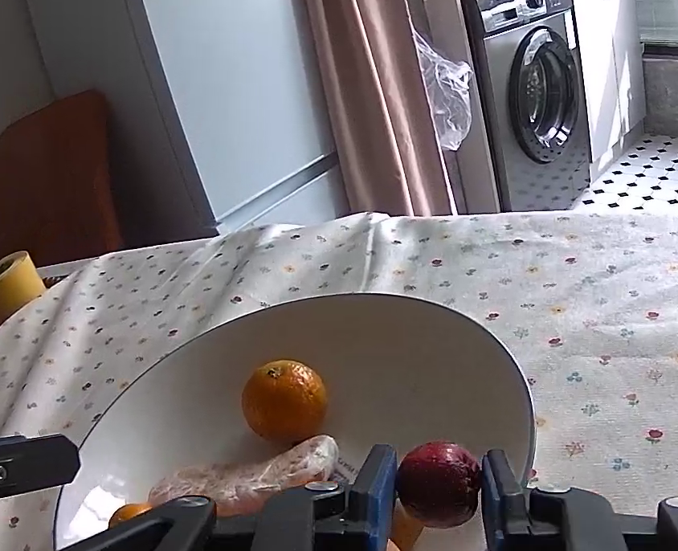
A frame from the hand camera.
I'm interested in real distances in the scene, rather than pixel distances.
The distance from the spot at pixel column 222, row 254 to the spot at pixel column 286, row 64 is 27.9 in.
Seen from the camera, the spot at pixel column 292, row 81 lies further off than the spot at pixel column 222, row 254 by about 24.1 in.
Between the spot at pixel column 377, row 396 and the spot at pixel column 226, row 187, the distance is 33.1 in.
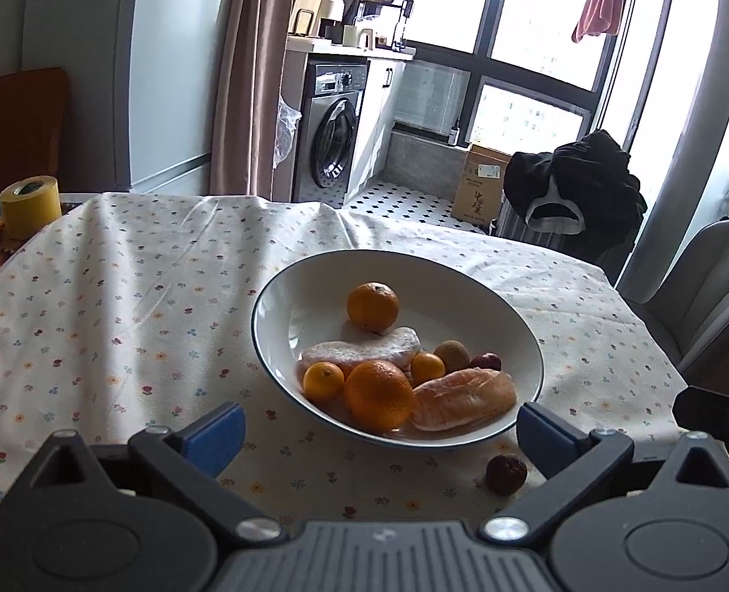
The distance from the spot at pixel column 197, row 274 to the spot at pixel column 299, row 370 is 6.1 in.
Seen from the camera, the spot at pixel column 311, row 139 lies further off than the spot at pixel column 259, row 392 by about 54.0 in.
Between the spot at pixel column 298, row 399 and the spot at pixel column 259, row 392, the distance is 1.9 in.
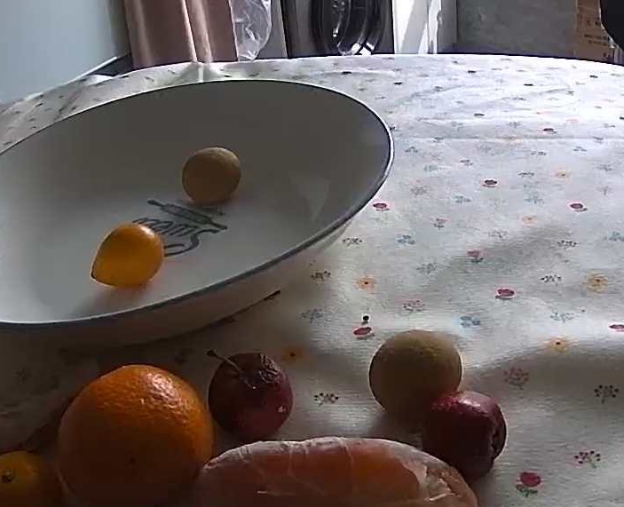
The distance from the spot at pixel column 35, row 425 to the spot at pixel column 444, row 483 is 4.8 in.
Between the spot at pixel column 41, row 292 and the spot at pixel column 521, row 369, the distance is 7.5 in.
